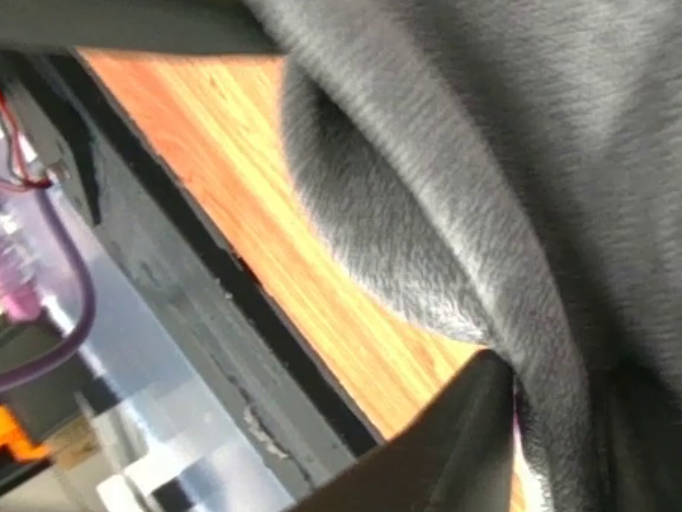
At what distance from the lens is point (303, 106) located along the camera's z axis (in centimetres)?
13.1

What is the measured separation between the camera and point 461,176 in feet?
0.380

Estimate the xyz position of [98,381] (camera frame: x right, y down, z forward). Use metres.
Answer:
(-0.199, 0.108, 0.900)

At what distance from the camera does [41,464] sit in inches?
140.65

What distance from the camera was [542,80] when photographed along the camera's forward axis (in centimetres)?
11.7

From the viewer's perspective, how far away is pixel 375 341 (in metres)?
0.256

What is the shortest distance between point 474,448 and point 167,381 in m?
0.480

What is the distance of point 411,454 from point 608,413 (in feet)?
0.107

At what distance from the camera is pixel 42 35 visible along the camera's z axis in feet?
0.418

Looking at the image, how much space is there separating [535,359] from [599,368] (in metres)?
0.014

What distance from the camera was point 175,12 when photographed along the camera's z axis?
0.373 feet

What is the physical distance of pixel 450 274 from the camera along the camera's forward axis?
0.127m

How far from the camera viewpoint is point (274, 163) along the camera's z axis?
24.9 centimetres

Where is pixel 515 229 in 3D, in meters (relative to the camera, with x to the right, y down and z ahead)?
(0.021, -0.003, 0.117)

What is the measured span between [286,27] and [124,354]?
0.591 meters

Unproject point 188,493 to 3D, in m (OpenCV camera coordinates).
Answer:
(-0.114, 0.189, 0.821)

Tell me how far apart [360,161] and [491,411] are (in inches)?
1.45
